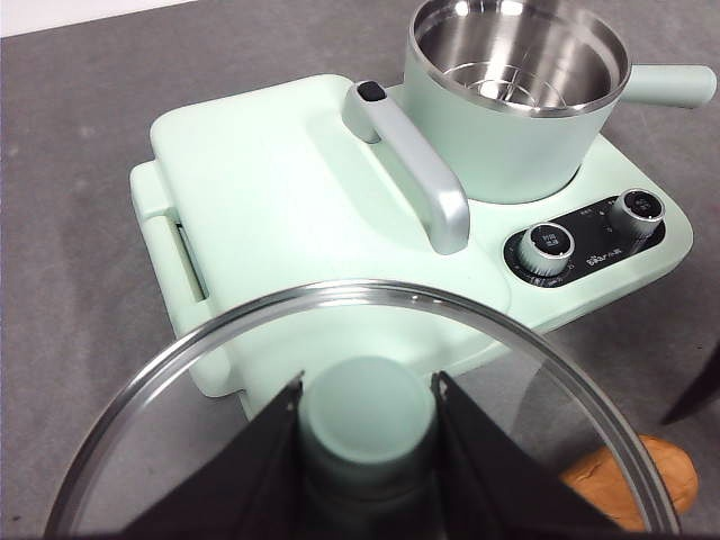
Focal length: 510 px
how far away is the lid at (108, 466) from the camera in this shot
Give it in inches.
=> 5.9 inches
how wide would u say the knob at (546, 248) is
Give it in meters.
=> 0.033 meters
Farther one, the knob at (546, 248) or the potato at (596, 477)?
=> the knob
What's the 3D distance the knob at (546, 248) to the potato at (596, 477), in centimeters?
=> 14.3 centimeters
